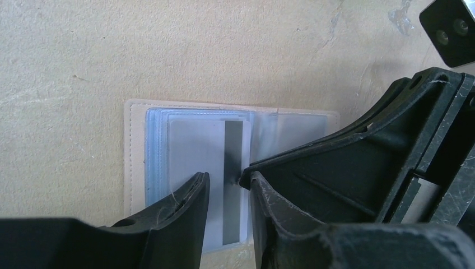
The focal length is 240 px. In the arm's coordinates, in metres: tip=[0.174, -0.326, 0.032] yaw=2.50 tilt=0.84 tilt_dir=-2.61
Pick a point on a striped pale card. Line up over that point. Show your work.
Striped pale card: pixel (196, 157)
Where the gripper would land: (216, 169)
Offset right in the image ≈ -0.015 m
Offset up in the image ≈ 0.010 m
Image right, in the arm's axes = (cos(yaw), sin(yaw)) = (cos(2.50), sin(2.50)) = (-0.801, 0.598)
Image up, in the arm's axes = (-sin(yaw), cos(yaw)) = (-0.598, -0.801)
Move = offset right × image right + offset up × image up = -0.015 × (-0.801, 0.598) + 0.010 × (-0.598, -0.801) = (0.006, -0.017) m
Target = tip + move = (0.174, -0.326) + (0.006, -0.017) = (0.180, -0.343) m
Distance to move = √(0.006² + (-0.017)²) = 0.018 m
Already lined up (within 0.02 m)? 0.018 < 0.02, so yes
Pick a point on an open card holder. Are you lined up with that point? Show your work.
Open card holder: pixel (134, 162)
Where the gripper would land: (216, 169)
Offset right in the image ≈ -0.053 m
Offset up in the image ≈ 0.009 m
Image right, in the arm's axes = (cos(yaw), sin(yaw)) = (cos(2.50), sin(2.50)) = (-0.801, 0.598)
Image up, in the arm's axes = (-sin(yaw), cos(yaw)) = (-0.598, -0.801)
Move = offset right × image right + offset up × image up = -0.053 × (-0.801, 0.598) + 0.009 × (-0.598, -0.801) = (0.037, -0.039) m
Target = tip + move = (0.174, -0.326) + (0.037, -0.039) = (0.211, -0.365) m
Distance to move = √(0.037² + (-0.039)²) = 0.054 m
Lined up (within 0.02 m)? 0.054 ≥ 0.02, so no
